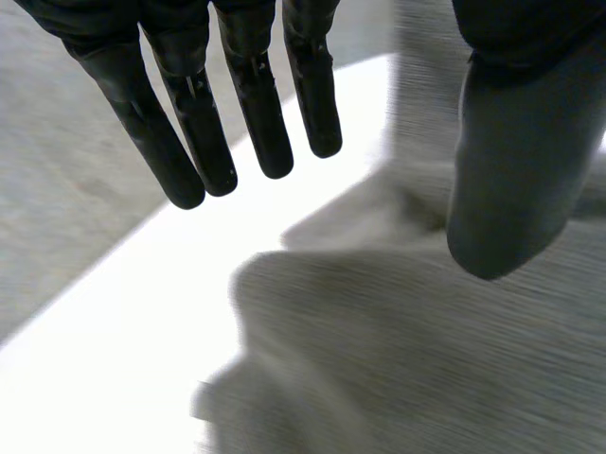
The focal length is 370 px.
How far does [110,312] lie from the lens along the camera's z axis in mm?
474

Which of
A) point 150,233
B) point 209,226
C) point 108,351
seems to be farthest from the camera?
point 150,233

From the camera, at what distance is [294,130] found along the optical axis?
2.339ft

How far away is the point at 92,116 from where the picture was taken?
2.117ft

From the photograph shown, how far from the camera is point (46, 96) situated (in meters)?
0.599

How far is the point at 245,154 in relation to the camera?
74.1 cm

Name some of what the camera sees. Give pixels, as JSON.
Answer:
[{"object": "towel", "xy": [397, 359]}]

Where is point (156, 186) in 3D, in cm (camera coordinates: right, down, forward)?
(-29.1, -8.6, 73.4)

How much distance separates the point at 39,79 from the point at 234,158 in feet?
1.119

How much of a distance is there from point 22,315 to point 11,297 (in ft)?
0.112

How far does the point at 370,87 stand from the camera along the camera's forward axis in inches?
26.94

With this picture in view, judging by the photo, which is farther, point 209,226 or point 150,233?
point 150,233

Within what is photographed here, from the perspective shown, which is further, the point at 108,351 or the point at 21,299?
the point at 21,299

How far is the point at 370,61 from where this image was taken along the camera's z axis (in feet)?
2.736

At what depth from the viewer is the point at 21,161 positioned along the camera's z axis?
0.586 m

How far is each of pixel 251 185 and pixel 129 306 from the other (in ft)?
0.817

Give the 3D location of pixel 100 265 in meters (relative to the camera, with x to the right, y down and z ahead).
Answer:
(-0.358, 0.062, 0.652)

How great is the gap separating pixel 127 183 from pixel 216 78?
295mm
